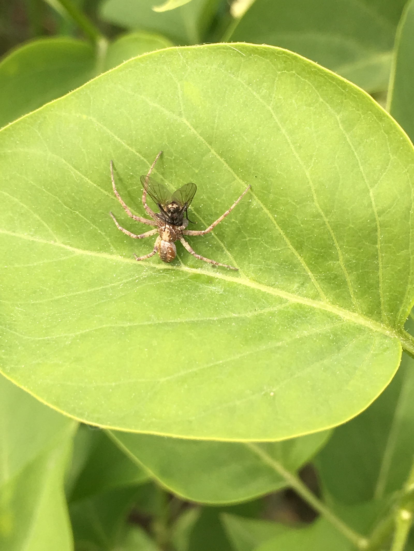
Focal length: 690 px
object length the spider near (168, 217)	0.8 inches
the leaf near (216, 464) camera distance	4.0 inches
